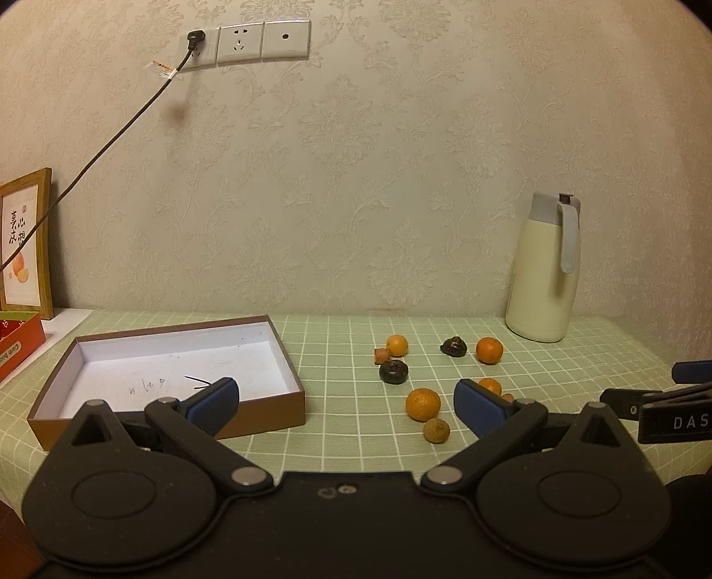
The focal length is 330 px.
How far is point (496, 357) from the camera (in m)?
0.461
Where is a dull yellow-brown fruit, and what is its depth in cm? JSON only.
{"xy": [436, 431], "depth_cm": 31.4}
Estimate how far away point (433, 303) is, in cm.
65.4
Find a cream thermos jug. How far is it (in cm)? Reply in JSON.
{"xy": [545, 272], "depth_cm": 50.1}
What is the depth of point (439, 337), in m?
0.556
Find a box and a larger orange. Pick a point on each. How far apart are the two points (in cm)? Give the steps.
Box: pixel (132, 369), depth ≈ 40.4 cm
Larger orange: pixel (488, 350), depth ≈ 46.2 cm
Difference in the image plane ≈ 52.6 cm
Depth difference = 46.2 - 40.4 = 5.8 cm
Total distance = sqrt(difference in the image plane^2 + depth difference^2) = sqrt(52.6^2 + 5.8^2) = 52.9 cm
